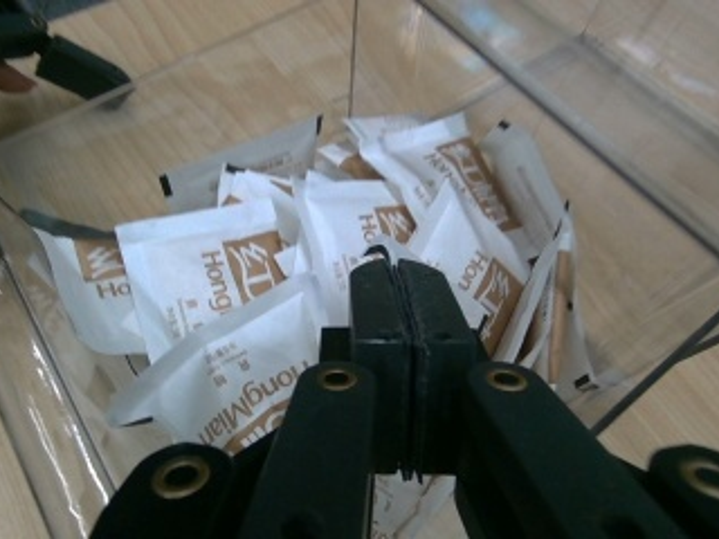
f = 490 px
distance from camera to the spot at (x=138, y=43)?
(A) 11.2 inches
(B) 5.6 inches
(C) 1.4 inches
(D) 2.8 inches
A
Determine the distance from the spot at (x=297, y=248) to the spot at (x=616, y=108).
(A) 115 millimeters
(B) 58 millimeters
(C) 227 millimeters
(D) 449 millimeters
C
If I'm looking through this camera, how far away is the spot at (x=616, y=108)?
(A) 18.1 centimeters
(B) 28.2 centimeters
B
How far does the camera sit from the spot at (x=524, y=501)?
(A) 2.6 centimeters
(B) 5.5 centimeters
B
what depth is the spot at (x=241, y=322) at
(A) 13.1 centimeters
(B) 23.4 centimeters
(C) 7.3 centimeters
A
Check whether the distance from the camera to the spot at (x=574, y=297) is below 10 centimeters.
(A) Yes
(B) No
B
